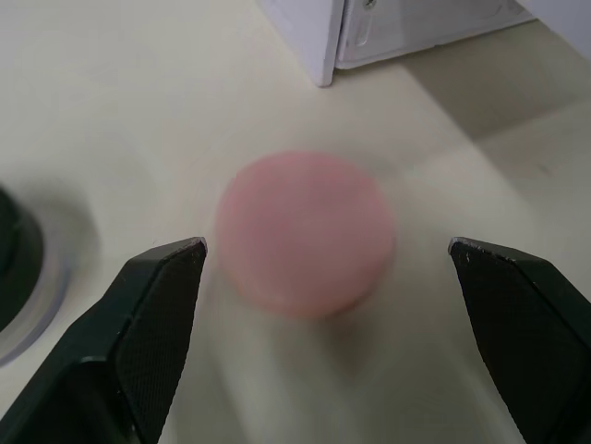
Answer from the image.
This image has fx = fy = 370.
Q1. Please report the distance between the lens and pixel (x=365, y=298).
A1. Estimated at 0.103 m.

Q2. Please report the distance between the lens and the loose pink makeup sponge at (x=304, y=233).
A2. Estimated at 0.106 m.

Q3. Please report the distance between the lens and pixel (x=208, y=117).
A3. Estimated at 0.138 m.

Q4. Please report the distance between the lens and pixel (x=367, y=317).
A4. Estimated at 0.101 m.

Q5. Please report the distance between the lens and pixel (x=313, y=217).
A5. Estimated at 0.108 m.

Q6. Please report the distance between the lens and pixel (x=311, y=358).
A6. Estimated at 0.096 m.

